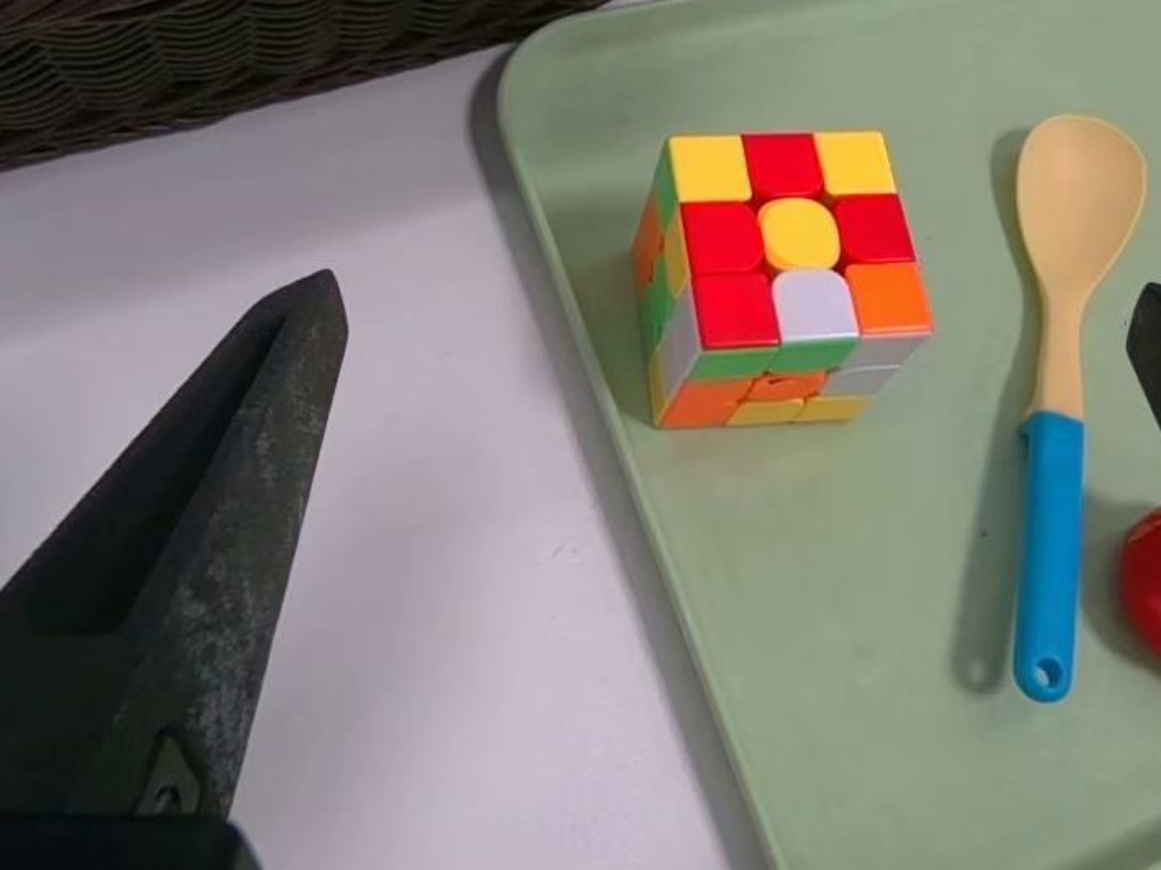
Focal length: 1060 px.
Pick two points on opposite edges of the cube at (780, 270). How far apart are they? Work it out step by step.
True size ~ 7.3 cm
Opposite edges: (773, 134), (788, 422)
Apparent size = sqrt((788 - 773)**2 + (422 - 134)**2) = 288 px
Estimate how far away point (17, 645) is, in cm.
7.0
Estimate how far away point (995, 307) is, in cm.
31.1
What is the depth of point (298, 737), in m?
0.238
